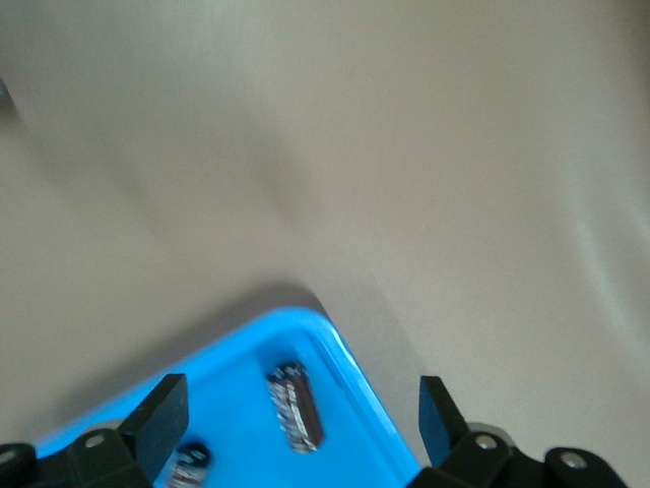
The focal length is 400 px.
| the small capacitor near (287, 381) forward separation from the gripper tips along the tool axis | 121 millimeters |
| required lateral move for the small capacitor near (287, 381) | Left |
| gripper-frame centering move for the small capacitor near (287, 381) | Left by 20 millimeters, then down by 47 millimeters |
